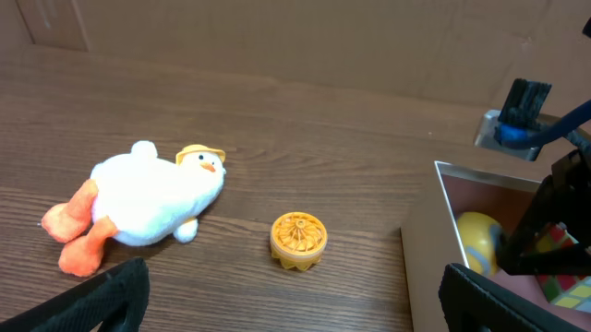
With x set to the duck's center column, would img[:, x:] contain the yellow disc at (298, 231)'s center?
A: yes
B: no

A

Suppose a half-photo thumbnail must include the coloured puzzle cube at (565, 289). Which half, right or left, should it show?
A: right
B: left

A

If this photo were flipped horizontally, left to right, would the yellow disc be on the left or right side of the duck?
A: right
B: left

B

